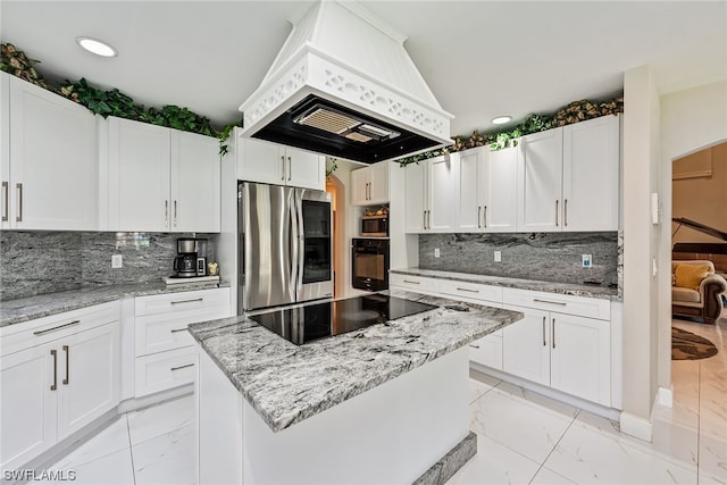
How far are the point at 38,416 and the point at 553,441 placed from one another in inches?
124

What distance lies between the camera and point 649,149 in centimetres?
207

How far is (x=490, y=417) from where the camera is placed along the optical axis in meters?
2.37

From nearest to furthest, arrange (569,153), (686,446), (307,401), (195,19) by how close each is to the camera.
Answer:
(307,401)
(195,19)
(686,446)
(569,153)

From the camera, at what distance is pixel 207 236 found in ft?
10.6

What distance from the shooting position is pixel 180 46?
5.98 ft

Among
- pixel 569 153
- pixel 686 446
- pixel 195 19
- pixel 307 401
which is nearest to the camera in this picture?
pixel 307 401

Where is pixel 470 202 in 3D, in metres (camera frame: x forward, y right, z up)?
(3.35, 1.15, 0.42)

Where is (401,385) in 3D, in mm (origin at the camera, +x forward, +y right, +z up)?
(1487, 181, -680)

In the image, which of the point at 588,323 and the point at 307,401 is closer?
the point at 307,401

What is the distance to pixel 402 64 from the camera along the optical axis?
5.31 feet

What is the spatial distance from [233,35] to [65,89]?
138 cm

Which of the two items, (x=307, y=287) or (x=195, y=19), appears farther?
(x=307, y=287)

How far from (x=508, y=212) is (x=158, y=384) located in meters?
3.40

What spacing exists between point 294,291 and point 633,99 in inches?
117

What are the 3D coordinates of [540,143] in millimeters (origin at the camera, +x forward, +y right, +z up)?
(2830, 1596, 893)

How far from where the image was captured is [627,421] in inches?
84.7

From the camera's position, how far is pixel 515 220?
119 inches

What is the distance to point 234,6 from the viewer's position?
1507 millimetres

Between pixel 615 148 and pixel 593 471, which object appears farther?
pixel 615 148

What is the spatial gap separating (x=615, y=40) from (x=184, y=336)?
3.59m

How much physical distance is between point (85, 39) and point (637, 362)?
395cm

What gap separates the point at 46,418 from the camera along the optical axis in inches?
71.4
